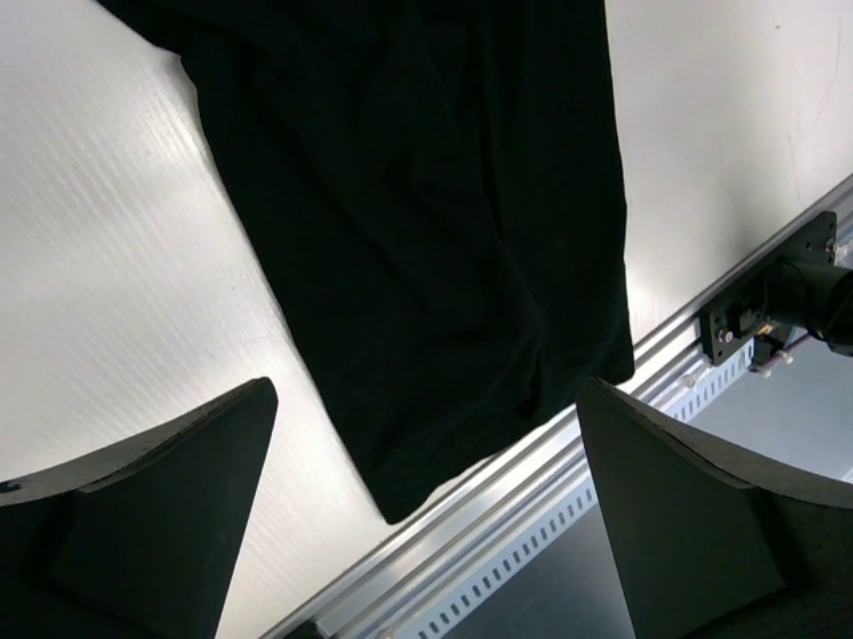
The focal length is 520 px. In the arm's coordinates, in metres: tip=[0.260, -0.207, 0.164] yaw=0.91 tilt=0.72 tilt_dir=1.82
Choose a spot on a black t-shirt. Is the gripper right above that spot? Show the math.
Black t-shirt: pixel (427, 213)
Going straight down, the gripper lands at: (296, 280)
Offset right in the picture: about 0.078 m
Offset up in the picture: about 0.029 m
Picture right, in the arm's axes = (cos(yaw), sin(yaw)) = (cos(0.91), sin(0.91)) = (0.614, 0.790)
Picture up, in the arm's axes = (-sin(yaw), cos(yaw)) = (-0.790, 0.614)
Move = offset right * picture right + offset up * picture up = 0.078 * (0.614, 0.790) + 0.029 * (-0.790, 0.614) = (0.025, 0.079) m
Goal = tip + move = (0.260, -0.207) + (0.025, 0.079) = (0.285, -0.128) m
Length of the move = sqrt(0.025^2 + 0.079^2) = 0.083 m
Lined up (within 0.02 m)? 0.083 >= 0.02, so no
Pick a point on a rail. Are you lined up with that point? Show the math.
Rail: pixel (535, 513)
Going straight down, the gripper lands at: (296, 280)
Offset right in the picture: about 0.191 m
Offset up in the picture: about -0.234 m
Picture right, in the arm's axes = (cos(yaw), sin(yaw)) = (cos(0.91), sin(0.91)) = (0.614, 0.790)
Picture up, in the arm's axes = (-sin(yaw), cos(yaw)) = (-0.790, 0.614)
Move = offset right * picture right + offset up * picture up = 0.191 * (0.614, 0.790) + (-0.234) * (-0.790, 0.614) = (0.302, 0.007) m
Goal = tip + move = (0.260, -0.207) + (0.302, 0.007) = (0.562, -0.200) m
Length of the move = sqrt(0.302^2 + 0.007^2) = 0.302 m
Lined up (within 0.02 m)? 0.302 >= 0.02, so no
